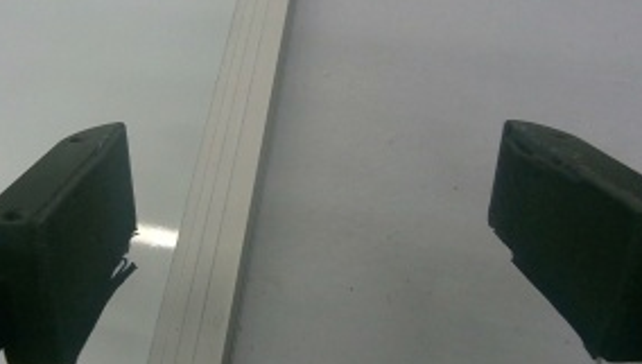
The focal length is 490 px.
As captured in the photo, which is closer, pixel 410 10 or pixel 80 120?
pixel 80 120

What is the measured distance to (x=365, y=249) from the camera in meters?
0.128

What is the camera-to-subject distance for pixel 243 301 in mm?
120

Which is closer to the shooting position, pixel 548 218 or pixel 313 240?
pixel 548 218

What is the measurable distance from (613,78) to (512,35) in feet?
0.105

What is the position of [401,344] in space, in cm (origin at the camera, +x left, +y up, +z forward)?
(-1.8, -3.8, 11.9)

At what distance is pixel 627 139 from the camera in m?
0.146

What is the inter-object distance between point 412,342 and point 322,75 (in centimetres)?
8.0

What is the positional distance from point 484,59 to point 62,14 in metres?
0.140

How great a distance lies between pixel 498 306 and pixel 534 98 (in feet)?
0.212

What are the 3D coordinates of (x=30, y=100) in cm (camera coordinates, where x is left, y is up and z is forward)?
(8.9, 2.5, 14.1)

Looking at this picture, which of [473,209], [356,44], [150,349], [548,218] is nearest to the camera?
[548,218]

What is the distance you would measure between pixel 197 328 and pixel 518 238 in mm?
68

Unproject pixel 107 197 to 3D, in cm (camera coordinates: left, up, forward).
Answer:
(3.7, -0.3, 8.3)

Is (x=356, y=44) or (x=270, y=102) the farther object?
(x=356, y=44)

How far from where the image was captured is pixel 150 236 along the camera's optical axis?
126 mm

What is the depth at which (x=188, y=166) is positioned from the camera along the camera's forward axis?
135 millimetres

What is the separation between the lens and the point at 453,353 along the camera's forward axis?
119mm

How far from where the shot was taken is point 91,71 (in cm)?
14.7

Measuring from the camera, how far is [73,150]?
0.271 ft

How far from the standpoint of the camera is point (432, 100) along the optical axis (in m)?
0.149

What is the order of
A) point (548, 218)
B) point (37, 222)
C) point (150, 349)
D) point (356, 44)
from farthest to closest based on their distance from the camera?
1. point (356, 44)
2. point (150, 349)
3. point (548, 218)
4. point (37, 222)

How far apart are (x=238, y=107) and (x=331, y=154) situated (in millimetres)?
29
